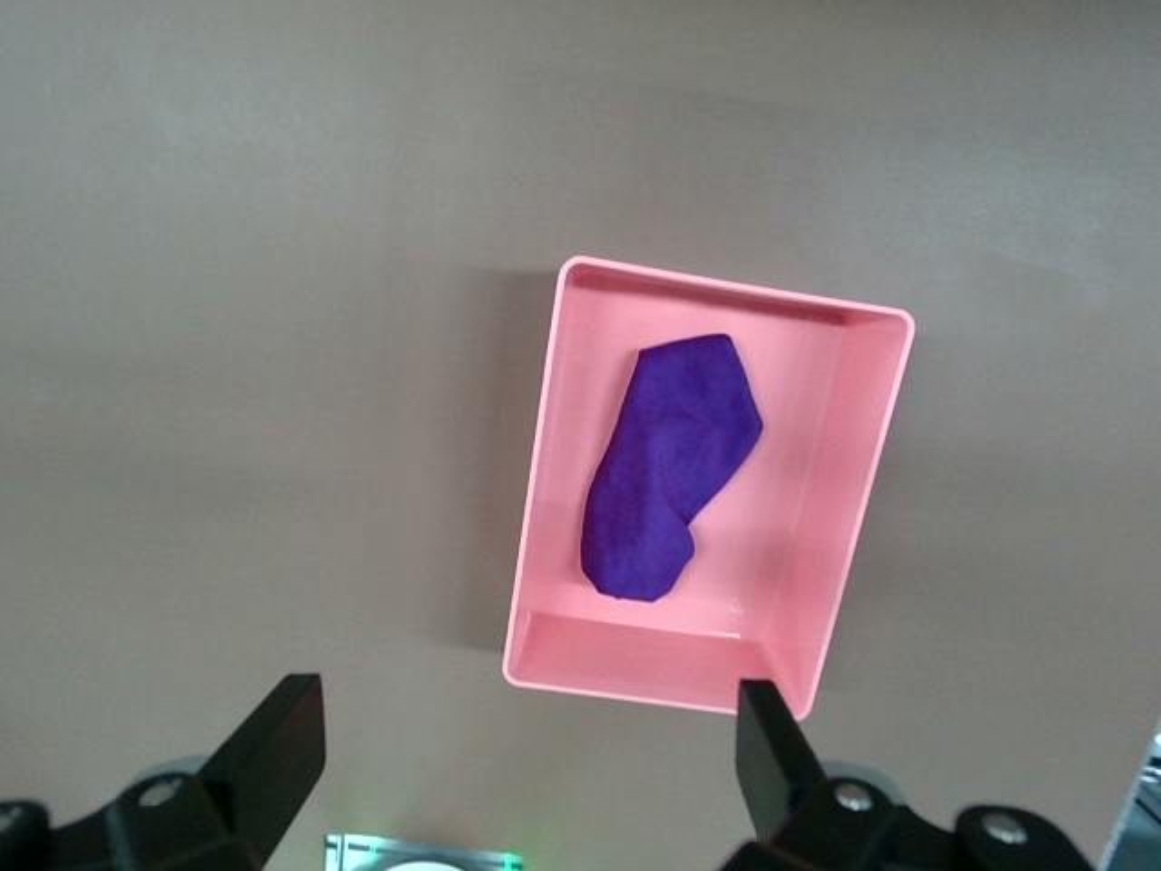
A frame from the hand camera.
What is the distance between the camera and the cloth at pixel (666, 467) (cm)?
56.6 cm.
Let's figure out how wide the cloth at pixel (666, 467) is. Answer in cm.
Best guess: 9.9 cm.
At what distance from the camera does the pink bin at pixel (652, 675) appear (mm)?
Roughly 566 mm from the viewpoint.
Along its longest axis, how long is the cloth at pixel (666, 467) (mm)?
Somewhere around 228 mm.
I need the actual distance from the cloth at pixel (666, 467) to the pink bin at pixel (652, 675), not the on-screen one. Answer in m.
Approximately 0.169 m.
